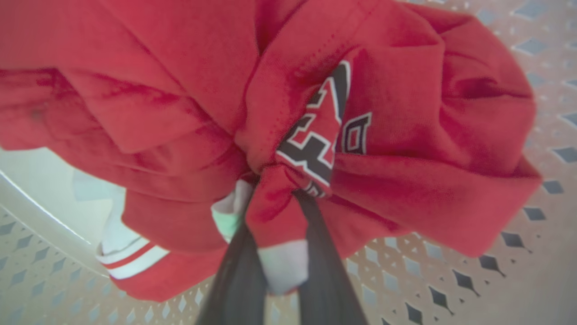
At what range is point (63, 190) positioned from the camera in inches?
5.83

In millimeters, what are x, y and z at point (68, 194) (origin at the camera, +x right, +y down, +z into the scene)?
(-151, 26, 150)

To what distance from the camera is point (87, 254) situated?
155 millimetres

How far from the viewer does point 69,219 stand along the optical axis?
15.1 cm

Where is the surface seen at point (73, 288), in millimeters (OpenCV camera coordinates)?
(-136, 84, 136)

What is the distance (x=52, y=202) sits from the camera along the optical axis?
0.145 metres

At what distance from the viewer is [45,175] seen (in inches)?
5.59

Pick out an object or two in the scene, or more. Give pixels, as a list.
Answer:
- red jersey (180, 90)

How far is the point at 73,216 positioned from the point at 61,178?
28 mm

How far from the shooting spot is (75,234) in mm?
154

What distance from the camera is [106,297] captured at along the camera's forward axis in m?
0.147

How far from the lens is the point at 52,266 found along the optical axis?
13.3 cm
